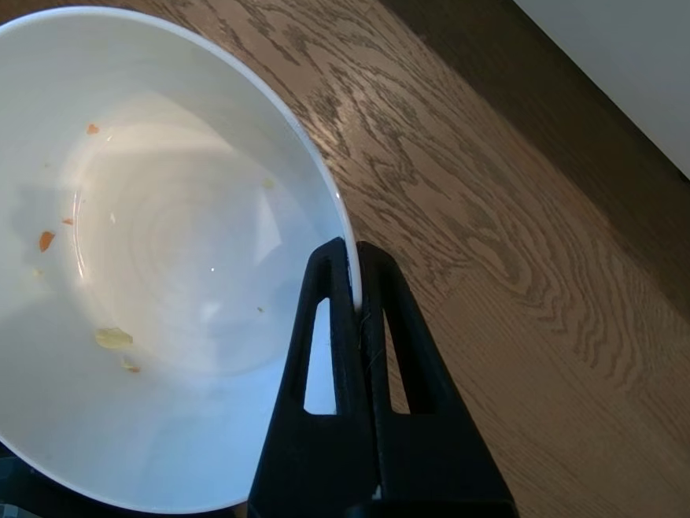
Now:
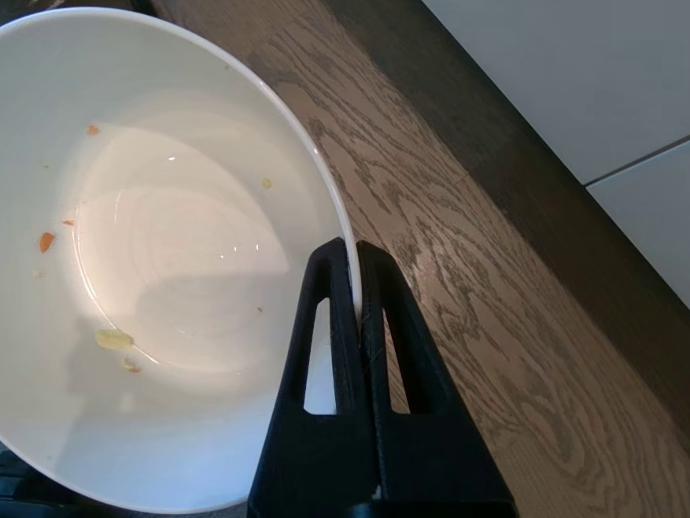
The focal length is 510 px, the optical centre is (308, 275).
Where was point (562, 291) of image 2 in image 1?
[494, 115]
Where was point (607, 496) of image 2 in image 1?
[555, 305]
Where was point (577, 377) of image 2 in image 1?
[518, 201]
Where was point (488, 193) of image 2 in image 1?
[402, 19]
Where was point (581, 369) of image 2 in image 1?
[521, 192]
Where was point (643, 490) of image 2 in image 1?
[586, 292]
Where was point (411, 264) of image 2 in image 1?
[334, 119]
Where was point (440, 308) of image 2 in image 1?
[372, 161]
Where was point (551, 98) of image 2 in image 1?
out of view
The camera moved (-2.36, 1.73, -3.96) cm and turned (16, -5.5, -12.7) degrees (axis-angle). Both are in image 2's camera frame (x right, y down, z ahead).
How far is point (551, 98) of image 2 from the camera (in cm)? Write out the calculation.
Same point in image 1: out of view, so can't triangulate
Depth ~ 49.5 cm
